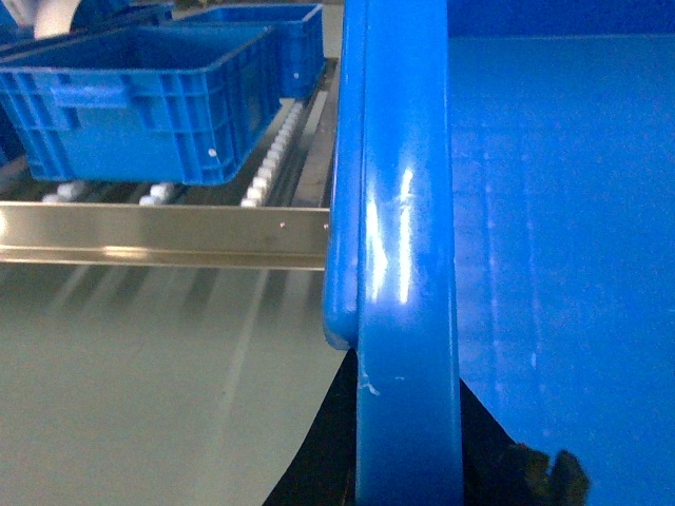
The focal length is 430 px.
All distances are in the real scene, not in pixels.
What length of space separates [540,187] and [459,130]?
5.6 centimetres

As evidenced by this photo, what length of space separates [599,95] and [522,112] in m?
0.049

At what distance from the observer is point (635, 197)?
0.768ft

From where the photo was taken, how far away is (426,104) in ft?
0.254

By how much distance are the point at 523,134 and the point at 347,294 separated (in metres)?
0.216

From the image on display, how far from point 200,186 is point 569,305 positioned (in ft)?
1.867

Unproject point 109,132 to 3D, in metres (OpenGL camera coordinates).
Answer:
(-0.350, 0.192, -0.624)

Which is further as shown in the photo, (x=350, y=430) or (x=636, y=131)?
(x=636, y=131)

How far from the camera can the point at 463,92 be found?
25.2 cm

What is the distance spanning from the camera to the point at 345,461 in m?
0.067

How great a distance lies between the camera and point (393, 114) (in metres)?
0.077

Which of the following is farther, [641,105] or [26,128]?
[26,128]

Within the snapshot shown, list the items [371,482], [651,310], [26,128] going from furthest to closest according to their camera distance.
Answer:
[26,128] → [651,310] → [371,482]

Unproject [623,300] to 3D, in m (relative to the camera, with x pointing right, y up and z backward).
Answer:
(0.145, -0.020, -0.221)

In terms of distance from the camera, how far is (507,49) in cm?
26.3

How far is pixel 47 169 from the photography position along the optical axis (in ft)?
2.091

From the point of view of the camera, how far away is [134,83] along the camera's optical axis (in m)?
0.565

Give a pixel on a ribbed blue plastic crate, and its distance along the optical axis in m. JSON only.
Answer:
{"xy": [149, 105], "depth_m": 0.592}

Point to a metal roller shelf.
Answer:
(159, 233)
